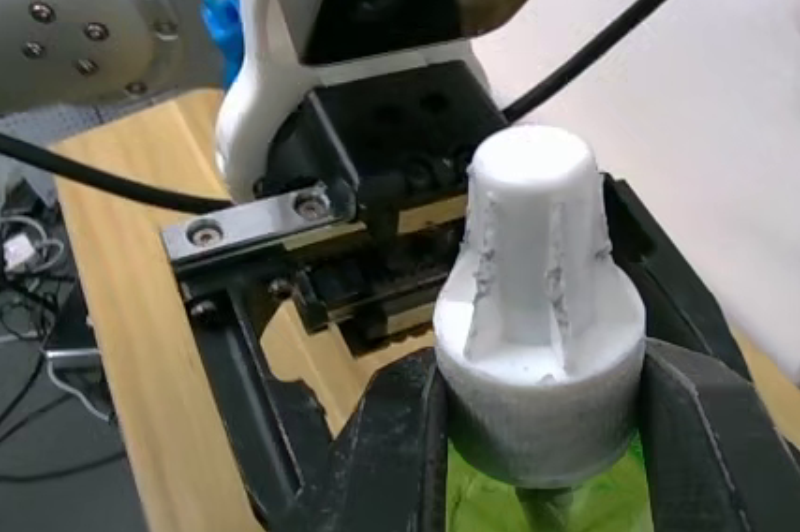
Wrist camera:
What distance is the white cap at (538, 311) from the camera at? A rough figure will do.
That's 3 in.

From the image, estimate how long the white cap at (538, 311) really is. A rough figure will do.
I'd guess 2 in.

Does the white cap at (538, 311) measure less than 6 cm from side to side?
Yes

